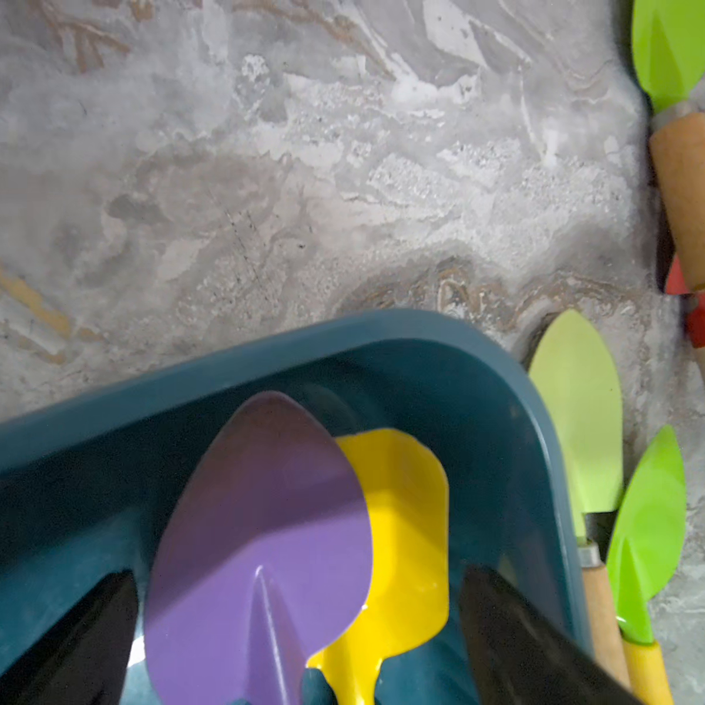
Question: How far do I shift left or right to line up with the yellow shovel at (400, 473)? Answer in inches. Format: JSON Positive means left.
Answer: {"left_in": -1.2}

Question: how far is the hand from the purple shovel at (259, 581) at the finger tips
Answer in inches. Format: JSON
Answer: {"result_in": 0.8}

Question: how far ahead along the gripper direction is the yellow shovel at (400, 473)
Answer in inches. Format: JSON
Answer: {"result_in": 1.0}

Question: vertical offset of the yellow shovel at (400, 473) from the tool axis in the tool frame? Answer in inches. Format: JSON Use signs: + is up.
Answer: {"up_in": 0.4}

